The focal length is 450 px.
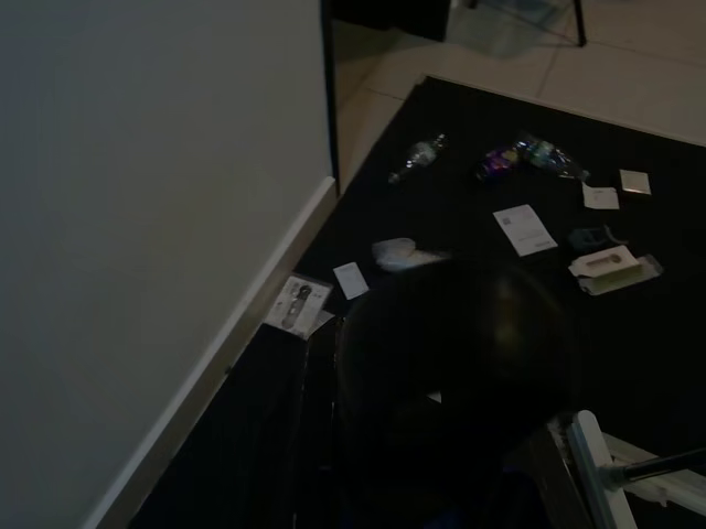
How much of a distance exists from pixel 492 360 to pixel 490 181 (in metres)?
1.023

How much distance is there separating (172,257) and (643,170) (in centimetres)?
103.3

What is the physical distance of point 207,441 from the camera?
0.744m

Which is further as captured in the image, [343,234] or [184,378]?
[343,234]

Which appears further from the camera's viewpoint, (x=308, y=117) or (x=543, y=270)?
(x=543, y=270)

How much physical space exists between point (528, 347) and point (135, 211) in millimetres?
488

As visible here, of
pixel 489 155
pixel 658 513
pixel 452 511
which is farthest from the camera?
pixel 489 155

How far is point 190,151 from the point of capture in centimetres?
51.5

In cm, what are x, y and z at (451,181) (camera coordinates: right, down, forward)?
(21.6, -19.9, 103.3)

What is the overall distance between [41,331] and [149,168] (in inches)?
7.42

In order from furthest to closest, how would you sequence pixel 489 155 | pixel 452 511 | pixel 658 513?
1. pixel 489 155
2. pixel 658 513
3. pixel 452 511

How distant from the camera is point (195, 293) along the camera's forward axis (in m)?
0.644

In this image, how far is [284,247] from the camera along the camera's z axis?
33.44 inches

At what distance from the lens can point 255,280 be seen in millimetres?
806

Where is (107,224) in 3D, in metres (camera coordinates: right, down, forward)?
(-0.249, -0.043, 0.445)

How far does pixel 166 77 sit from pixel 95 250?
0.608 feet

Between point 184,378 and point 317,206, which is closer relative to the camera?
point 184,378

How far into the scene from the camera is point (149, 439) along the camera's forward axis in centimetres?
67.4

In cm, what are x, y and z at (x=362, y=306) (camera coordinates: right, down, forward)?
(0.1, 0.7, 7.7)

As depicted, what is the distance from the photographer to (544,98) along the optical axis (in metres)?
1.228

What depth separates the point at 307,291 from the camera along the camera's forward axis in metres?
0.878

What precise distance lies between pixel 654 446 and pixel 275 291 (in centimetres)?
69.1

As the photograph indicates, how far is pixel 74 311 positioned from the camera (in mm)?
450
